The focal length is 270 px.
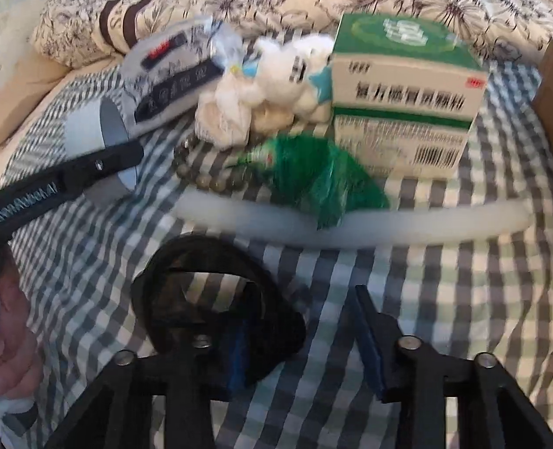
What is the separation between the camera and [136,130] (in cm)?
22.7

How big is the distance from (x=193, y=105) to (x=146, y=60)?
7.0 centimetres

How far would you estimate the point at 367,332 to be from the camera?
84mm

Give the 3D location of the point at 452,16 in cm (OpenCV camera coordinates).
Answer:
(17.8, -22.2, 17.4)

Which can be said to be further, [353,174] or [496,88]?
[496,88]

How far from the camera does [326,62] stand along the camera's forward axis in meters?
0.17

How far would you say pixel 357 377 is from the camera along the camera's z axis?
0.10 meters

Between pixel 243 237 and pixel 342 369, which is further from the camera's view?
pixel 243 237

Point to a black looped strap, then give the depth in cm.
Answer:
(201, 282), 14.4 cm

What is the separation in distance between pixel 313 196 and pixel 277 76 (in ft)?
0.32

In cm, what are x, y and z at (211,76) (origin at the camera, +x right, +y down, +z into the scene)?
(-5.3, -11.5, 18.5)

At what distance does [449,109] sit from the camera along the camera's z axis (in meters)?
0.10

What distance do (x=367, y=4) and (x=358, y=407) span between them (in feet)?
1.12

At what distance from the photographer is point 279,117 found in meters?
0.18

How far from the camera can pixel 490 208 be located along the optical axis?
121mm

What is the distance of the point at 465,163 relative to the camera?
0.14 meters

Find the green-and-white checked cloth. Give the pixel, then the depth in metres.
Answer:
[414,299], 0.115 metres

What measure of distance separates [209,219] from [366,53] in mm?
124
